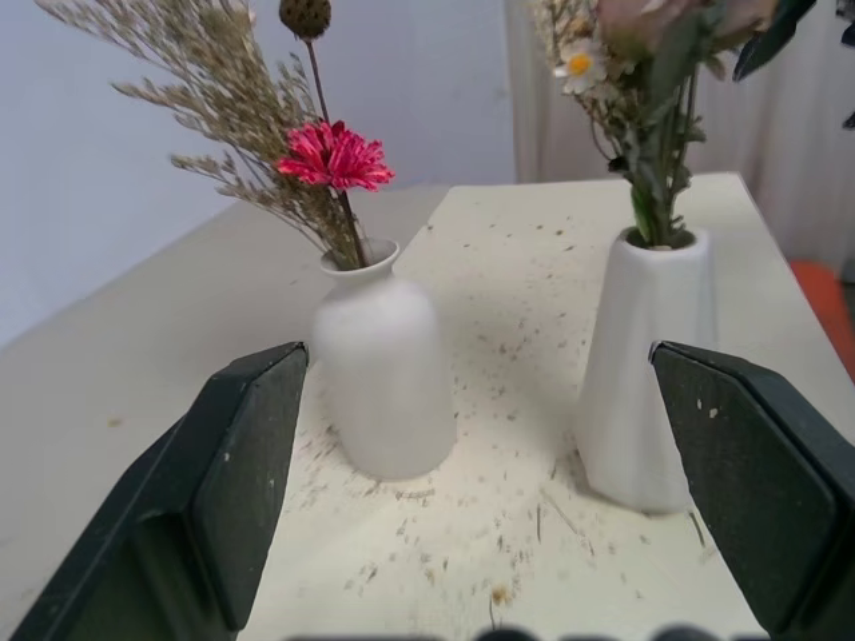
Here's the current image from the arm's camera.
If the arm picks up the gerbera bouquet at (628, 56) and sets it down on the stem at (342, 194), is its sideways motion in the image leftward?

yes

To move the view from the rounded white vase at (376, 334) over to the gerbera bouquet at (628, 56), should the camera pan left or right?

right

